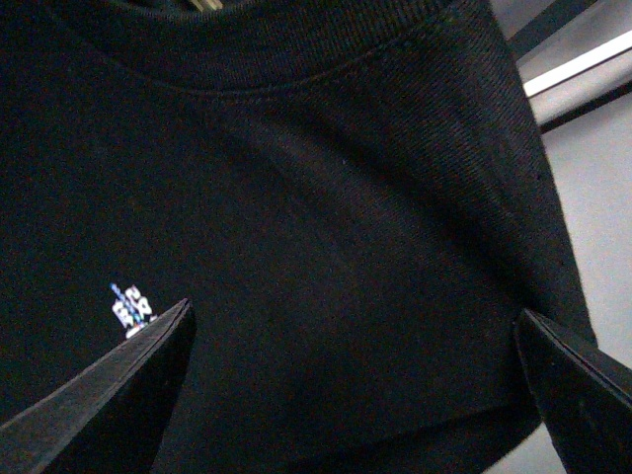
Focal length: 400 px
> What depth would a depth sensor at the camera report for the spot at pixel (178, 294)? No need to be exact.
16 cm
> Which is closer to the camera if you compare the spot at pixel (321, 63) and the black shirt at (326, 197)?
the spot at pixel (321, 63)
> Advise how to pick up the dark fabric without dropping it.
Pinch a fold of the cloth firmly between the fingers and lift slowly so it doesn't slip or snag.
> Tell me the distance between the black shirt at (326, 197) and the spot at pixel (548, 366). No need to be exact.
6 cm
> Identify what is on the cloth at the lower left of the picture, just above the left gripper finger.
Small white printed marking
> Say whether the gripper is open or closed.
Open
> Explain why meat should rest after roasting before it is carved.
Resting lets the juices settle back through the meat, so less runs out when it is cut.
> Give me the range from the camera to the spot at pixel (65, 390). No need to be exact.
7 cm
